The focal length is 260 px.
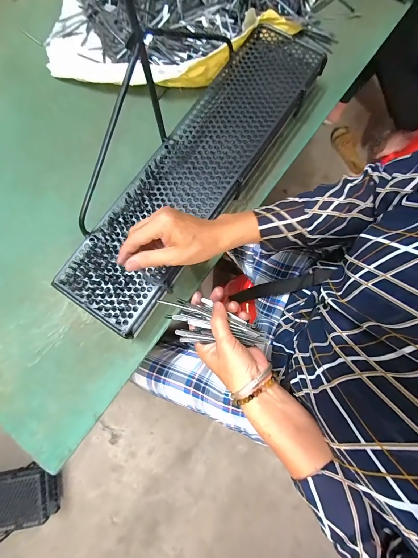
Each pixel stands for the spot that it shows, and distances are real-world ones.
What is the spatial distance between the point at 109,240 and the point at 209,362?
0.239 meters

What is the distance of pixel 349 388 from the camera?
22.9 cm

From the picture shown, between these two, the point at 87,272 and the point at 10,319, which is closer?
the point at 87,272

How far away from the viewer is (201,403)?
0.483 m

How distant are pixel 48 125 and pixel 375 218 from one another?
0.620 m

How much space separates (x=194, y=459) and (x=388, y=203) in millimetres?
1035

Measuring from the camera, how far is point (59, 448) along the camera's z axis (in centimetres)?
40.0

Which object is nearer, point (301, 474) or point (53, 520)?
point (301, 474)

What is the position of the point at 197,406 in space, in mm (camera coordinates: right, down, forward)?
(-22, 239, 489)

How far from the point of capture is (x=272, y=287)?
462mm

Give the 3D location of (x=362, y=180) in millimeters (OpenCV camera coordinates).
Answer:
(186, -120, 316)

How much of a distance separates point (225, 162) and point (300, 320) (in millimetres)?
284

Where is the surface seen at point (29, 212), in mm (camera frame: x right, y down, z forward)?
(-340, -125, 494)

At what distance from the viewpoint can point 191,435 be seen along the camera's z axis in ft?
3.200

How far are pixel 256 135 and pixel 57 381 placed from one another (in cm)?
52.6

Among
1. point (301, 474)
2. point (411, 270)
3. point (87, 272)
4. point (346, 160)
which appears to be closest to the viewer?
point (411, 270)

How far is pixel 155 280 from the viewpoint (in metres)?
0.392

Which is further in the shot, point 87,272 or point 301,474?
point 87,272

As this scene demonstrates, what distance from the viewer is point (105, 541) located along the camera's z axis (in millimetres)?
899

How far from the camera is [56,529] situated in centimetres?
88.2

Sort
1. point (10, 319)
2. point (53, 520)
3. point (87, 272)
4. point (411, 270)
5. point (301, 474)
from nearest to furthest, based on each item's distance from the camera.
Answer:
1. point (411, 270)
2. point (301, 474)
3. point (87, 272)
4. point (10, 319)
5. point (53, 520)

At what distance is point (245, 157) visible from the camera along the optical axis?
43.8cm

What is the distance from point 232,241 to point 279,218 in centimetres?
6.5
